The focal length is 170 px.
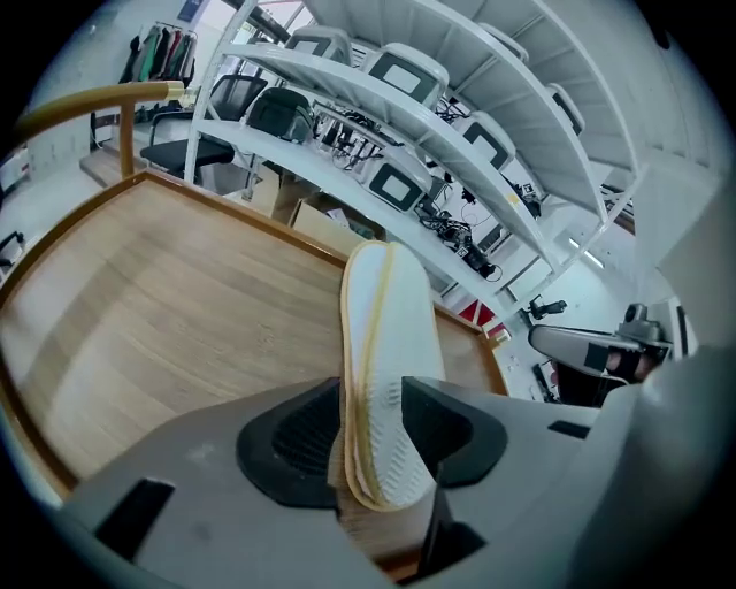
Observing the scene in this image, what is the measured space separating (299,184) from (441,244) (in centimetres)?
80.7

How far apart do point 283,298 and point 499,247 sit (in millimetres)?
1595

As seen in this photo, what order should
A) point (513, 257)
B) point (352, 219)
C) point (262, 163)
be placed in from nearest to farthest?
point (262, 163) → point (352, 219) → point (513, 257)

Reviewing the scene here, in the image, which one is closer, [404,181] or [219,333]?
[219,333]

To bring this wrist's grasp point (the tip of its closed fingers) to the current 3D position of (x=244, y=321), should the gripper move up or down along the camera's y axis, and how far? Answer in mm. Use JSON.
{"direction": "up", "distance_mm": 32}

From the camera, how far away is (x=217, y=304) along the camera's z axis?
111 mm

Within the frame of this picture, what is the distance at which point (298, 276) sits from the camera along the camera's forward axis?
0.171m

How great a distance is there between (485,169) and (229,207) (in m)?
0.740

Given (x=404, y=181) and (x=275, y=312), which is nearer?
(x=275, y=312)

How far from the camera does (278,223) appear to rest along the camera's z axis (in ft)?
0.608

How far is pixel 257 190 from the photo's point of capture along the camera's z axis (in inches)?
26.58

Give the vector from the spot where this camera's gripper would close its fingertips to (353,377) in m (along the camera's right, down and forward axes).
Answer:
(-0.023, 0.014, 0.022)

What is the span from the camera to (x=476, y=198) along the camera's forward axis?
0.994 meters

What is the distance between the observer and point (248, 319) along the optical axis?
0.120 m

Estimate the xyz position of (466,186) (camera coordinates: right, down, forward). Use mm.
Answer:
(620, -706, 958)

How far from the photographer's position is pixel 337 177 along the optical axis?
0.668m

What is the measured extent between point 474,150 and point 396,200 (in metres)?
0.411

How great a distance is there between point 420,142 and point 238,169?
1299 mm

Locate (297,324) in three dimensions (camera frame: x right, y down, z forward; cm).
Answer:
(-6.3, 2.6, 14.1)

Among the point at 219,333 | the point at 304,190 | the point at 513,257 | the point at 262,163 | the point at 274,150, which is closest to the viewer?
the point at 219,333

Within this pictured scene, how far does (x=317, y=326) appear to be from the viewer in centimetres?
15.0

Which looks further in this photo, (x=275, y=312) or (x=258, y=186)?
(x=258, y=186)

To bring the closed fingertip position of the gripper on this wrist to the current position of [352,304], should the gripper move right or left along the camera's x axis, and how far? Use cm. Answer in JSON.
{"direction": "left", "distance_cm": 2.7}

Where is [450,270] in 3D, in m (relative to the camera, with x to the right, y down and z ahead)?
(0.373, -0.111, 0.787)

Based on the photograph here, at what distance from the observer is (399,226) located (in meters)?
0.702

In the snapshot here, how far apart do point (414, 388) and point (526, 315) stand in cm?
525.5

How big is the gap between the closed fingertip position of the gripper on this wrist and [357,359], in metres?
0.037
